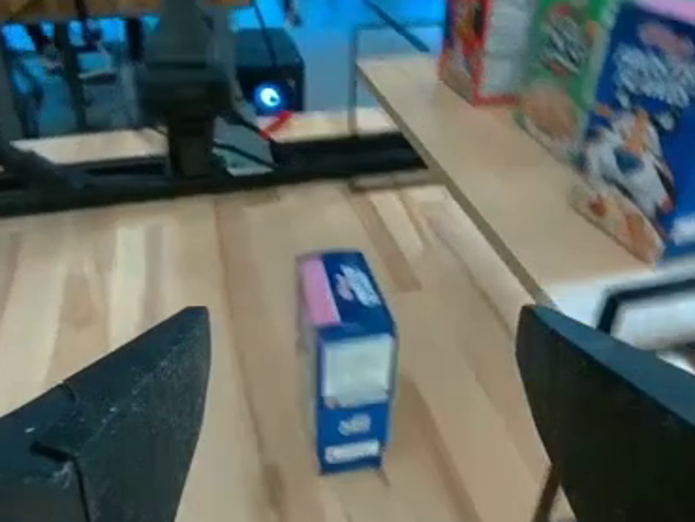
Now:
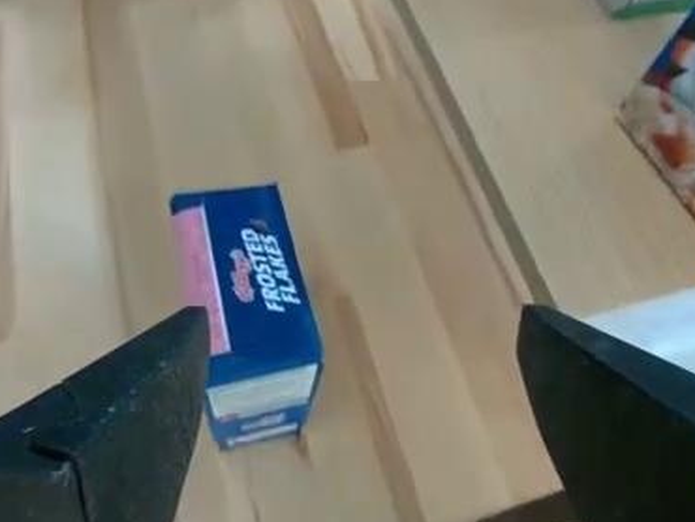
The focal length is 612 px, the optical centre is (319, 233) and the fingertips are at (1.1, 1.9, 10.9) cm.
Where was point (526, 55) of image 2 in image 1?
[517, 185]
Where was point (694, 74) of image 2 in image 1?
[595, 160]
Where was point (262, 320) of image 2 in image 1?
[358, 310]
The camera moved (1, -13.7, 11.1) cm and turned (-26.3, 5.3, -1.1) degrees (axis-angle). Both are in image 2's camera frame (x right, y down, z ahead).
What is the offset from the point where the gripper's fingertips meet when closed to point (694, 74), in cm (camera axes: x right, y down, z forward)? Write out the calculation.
Match in image 1: (595, 160)
Lens distortion: small
With the camera's turn undone = (595, 160) rotated by (26.3, -5.3, 1.1) degrees = (575, -150)
Parallax in y = -150 - 74 = -224 px
Pixels from centre = -150 - 233 = -383 px
Depth = (focal length · move down - pixels from centre · move ahead) / parallax = (612 · (-13.7) - (-383) · 11.1) / (-224) = (-8384.4 - (-4251.3)) / (-224) = -4133.1 / (-224) = 18.5 cm
Right of the camera = (x - centre x) · depth / focal length = (694 - 319) · 18.5 / 612 = 11.3 cm
Down from the camera = (y - centre y) · depth / focal length = (74 - 233) · 18.5 / 612 = -4.8 cm
From the fingertips = (right, down, depth) - fingertips = (11.3, -4.8, 18.5) - (1.1, 1.9, 10.9) = (10.2, -6.7, 7.6) cm
If I closed now, would that point be between the fingertips? no
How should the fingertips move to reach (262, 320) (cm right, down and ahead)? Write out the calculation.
Match in image 1: (358, 310)
Lens distortion: small
With the camera's turn undone = (358, 310) rotated by (26.3, -5.3, 1.1) degrees = (302, 21)
Parallax in y = 21 - 320 = -299 px
Pixels from centre = 21 - 233 = -212 px
Depth = (focal length · move down - pixels from centre · move ahead) / parallax = (612 · (-13.7) - (-212) · 11.1) / (-299) = (-8384.4 - (-2353.2)) / (-299) = -6031.2 / (-299) = 20.2 cm
Right of the camera = (x - centre x) · depth / focal length = (262 - 319) · 20.2 / 612 = -1.9 cm
Down from the camera = (y - centre y) · depth / focal length = (320 - 233) · 20.2 / 612 = 2.9 cm
From the fingertips = (right, down, depth) - fingertips = (-1.9, 2.9, 20.2) - (1.1, 1.9, 10.9) = (-3.0, 1.0, 9.3) cm
If I closed now, would that point be between the fingertips? no
